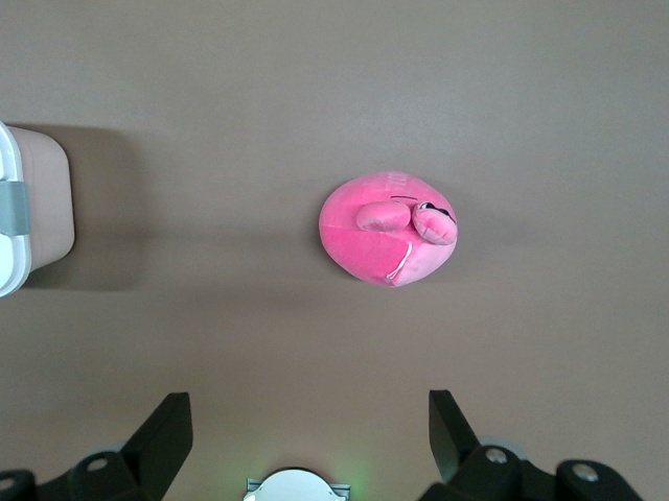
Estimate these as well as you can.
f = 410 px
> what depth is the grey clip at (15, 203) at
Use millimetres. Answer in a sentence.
Relative to the camera, the grey clip at (15, 203) sits at a depth of 474 millimetres.
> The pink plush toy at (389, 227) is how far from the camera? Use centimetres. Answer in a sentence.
The z-distance from the camera to the pink plush toy at (389, 227) is 45 centimetres.
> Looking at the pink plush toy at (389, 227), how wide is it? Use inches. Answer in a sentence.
The physical width of the pink plush toy at (389, 227) comes out to 7 inches.
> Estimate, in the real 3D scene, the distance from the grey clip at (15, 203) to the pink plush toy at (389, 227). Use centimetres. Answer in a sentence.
A string stretched from the grey clip at (15, 203) to the pink plush toy at (389, 227) would measure 44 centimetres.
